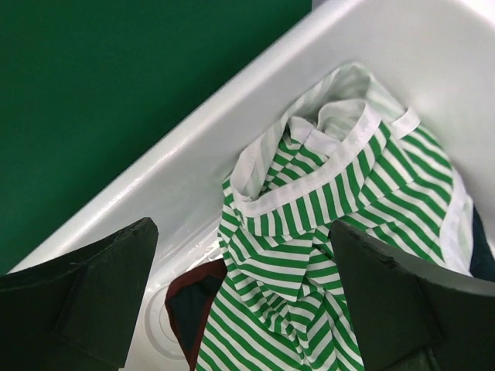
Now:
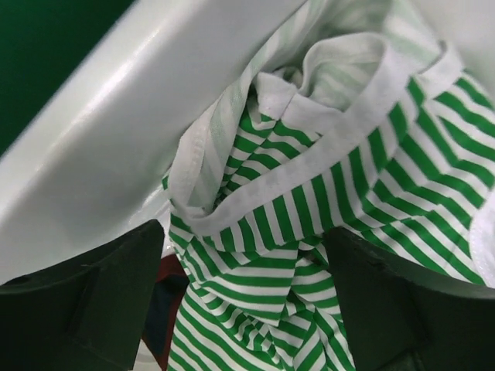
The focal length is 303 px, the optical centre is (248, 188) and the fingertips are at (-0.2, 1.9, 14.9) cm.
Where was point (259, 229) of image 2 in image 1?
[286, 219]
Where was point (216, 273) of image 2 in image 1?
[253, 253]
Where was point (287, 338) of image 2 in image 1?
[302, 313]
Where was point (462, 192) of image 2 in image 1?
[428, 204]
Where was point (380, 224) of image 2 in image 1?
[372, 224]
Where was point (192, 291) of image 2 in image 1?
[227, 284]
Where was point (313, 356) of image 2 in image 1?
[322, 333]
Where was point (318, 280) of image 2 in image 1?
[326, 266]
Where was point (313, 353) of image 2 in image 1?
[322, 331]
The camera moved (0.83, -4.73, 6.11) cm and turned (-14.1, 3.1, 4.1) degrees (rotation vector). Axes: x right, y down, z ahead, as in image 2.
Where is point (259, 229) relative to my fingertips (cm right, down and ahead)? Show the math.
In image 1: (286, 219)
Lens distortion: small
With the camera's turn undone = (286, 219) rotated by (14.1, -3.1, -4.1) degrees = (269, 142)
Shift in y = 142 - 229 = -87 px
Pixels from centre = 142 - 188 = -46 px
Depth = (focal length * move down - pixels from centre * move ahead) / shift = (303 * (-4.73) - (-46) * 6.11) / (-87) = (-1433.19 - (-281.06)) / (-87) = -1152.13 / (-87) = 13.2 cm
Right of the camera = (x - centre x) * depth / focal length = (259 - 248) * 13.2 / 303 = 0.5 cm
Down from the camera = (y - centre y) * depth / focal length = (229 - 188) * 13.2 / 303 = 1.8 cm
Offset = (right, down, depth) - fingertips = (0.5, 1.8, 13.2) - (-0.2, 1.9, 14.9) = (0.7, -0.1, -1.7) cm
Between the fingers? maybe
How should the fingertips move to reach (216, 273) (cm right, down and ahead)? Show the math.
In image 1: (253, 253)
Lens distortion: small
With the camera's turn undone = (253, 253) rotated by (14.1, -3.1, -4.1) degrees = (238, 178)
Shift in y = 178 - 273 = -95 px
Pixels from centre = 178 - 188 = -10 px
Depth = (focal length * move down - pixels from centre * move ahead) / shift = (303 * (-4.73) - (-10) * 6.11) / (-95) = (-1433.19 - (-61.1)) / (-95) = -1372.09 / (-95) = 14.4 cm
Right of the camera = (x - centre x) * depth / focal length = (216 - 248) * 14.4 / 303 = -1.5 cm
Down from the camera = (y - centre y) * depth / focal length = (273 - 188) * 14.4 / 303 = 4.0 cm
Offset = (right, down, depth) - fingertips = (-1.5, 4.0, 14.4) - (-0.2, 1.9, 14.9) = (-1.3, 2.1, -0.5) cm
Between the fingers? yes
